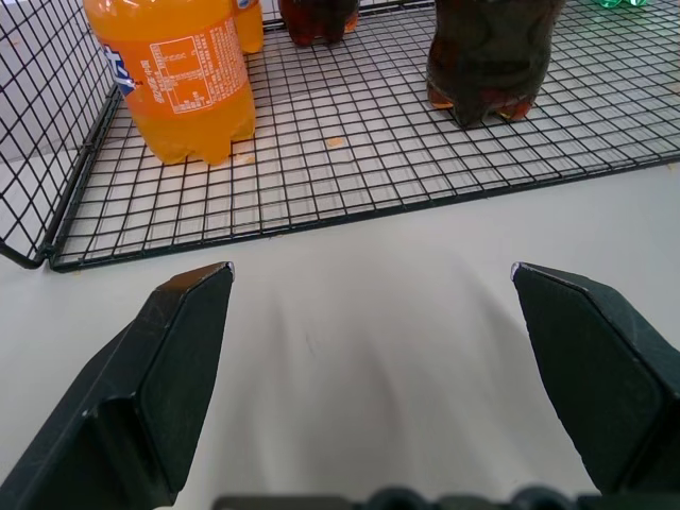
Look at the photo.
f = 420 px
Q1. Point to a cola bottle, then give the depth in centimetres. Answer in JSON.
A1. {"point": [494, 54], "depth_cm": 21.0}

Q2. is pixel <268, 85> more distant from the lens than pixel <167, 261>
Answer in JSON.
A2. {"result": true}

Q3. Estimate the distance from the camera to pixel <623, 388>. Answer in centimetres. Answer in JSON.
A3. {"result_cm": 6.6}

